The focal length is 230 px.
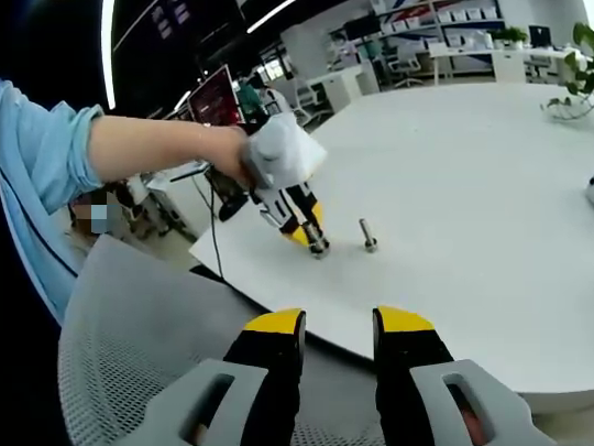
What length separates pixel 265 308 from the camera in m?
0.365

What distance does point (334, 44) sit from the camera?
13.072ft

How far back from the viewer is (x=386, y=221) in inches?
14.53

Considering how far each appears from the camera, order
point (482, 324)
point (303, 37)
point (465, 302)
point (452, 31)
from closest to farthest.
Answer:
point (482, 324) → point (465, 302) → point (452, 31) → point (303, 37)

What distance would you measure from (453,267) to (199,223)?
257.1cm

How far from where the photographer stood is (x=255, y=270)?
1.444 ft

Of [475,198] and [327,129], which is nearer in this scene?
[475,198]

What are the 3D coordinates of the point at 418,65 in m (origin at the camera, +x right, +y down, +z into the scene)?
(2.453, -3.304, 3.557)

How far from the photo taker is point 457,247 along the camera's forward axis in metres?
0.262

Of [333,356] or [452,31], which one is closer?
[333,356]

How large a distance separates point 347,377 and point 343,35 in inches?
217.75

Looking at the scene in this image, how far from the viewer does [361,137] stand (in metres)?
0.690

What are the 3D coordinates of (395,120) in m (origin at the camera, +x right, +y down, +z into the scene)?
(0.327, -0.346, 0.681)

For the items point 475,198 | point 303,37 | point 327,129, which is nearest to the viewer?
point 475,198

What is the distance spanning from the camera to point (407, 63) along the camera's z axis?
367.4cm

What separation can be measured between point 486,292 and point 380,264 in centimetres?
15.5

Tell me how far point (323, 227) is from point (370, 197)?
0.355 ft

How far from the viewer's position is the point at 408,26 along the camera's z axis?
3165 mm

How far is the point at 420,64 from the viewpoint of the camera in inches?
139.22

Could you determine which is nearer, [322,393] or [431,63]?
[322,393]

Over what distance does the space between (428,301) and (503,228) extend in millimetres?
159

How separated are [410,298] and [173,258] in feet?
10.037

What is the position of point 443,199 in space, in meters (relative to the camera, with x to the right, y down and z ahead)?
(0.247, -0.037, 0.336)
